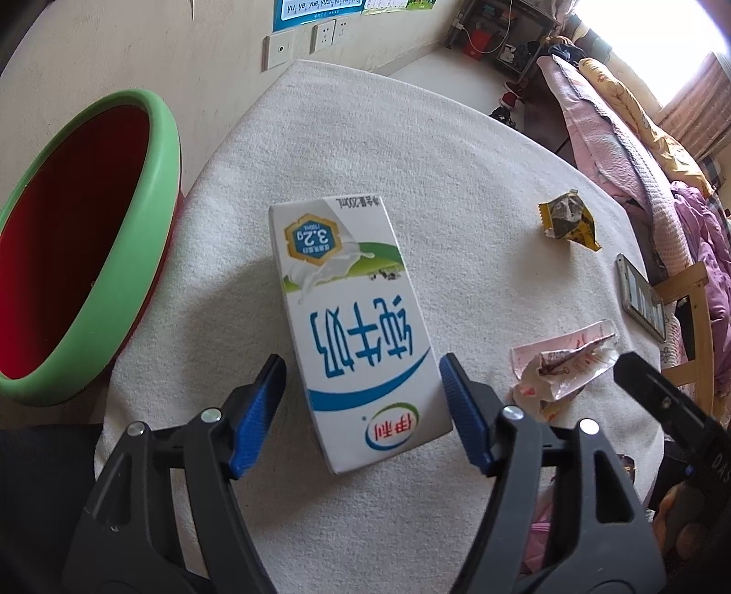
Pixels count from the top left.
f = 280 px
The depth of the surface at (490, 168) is 22.0cm.
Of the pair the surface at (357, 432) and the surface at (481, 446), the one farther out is the surface at (357, 432).
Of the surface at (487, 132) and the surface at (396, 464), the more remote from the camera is the surface at (487, 132).
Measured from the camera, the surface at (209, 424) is 6.8cm away.
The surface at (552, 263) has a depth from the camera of 19.6cm.
